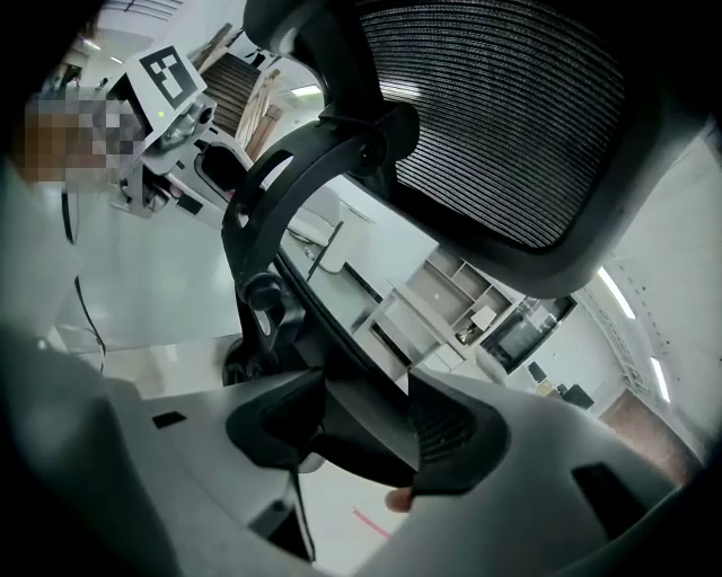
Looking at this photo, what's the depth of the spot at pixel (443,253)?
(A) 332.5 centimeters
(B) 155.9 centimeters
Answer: (B)
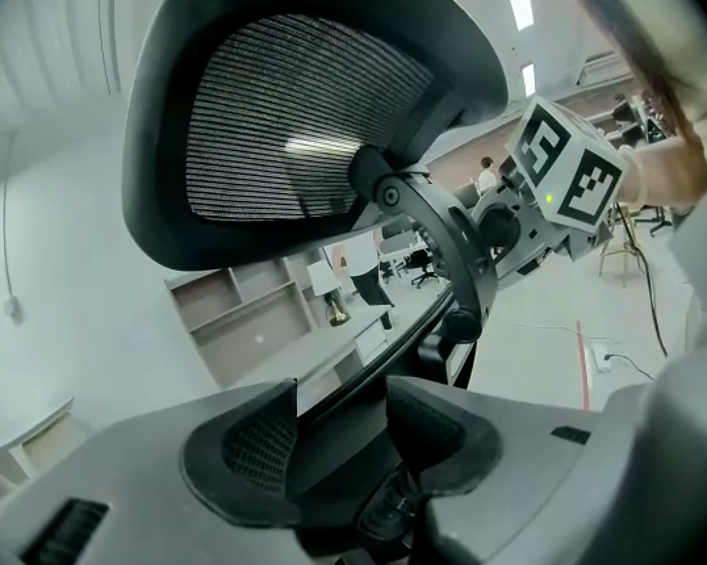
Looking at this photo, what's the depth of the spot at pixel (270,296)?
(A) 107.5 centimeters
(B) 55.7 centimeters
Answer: (A)
